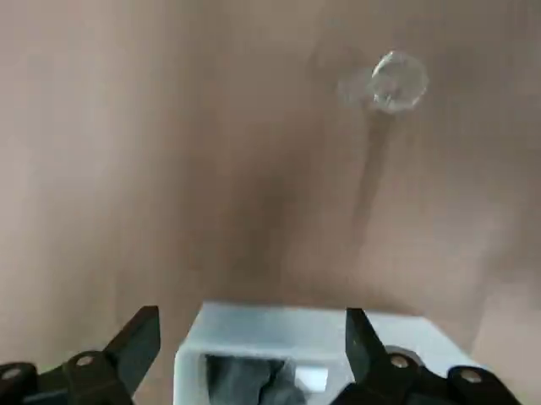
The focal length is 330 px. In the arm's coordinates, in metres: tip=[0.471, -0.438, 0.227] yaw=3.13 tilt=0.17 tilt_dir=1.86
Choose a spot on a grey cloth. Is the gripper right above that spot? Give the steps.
Grey cloth: at (239, 380)
Going straight down, the gripper lands at: (257, 196)
Offset right in the image ≈ -0.026 m
Offset up in the image ≈ -0.221 m
Image right, in the arm's axes = (cos(yaw), sin(yaw)) = (cos(3.13), sin(3.13)) = (-1.000, 0.012)
Image up, in the arm's axes = (-sin(yaw), cos(yaw)) = (-0.012, -1.000)
Move = offset right × image right + offset up × image up = -0.026 × (-1.000, 0.012) + (-0.221) × (-0.012, -1.000) = (0.029, 0.221) m
Target = tip + move = (0.471, -0.438) + (0.029, 0.221) = (0.500, -0.217) m
Distance to move = √(0.029² + 0.221²) = 0.223 m
Lined up (within 0.02 m)? 0.223 ≥ 0.02, so no
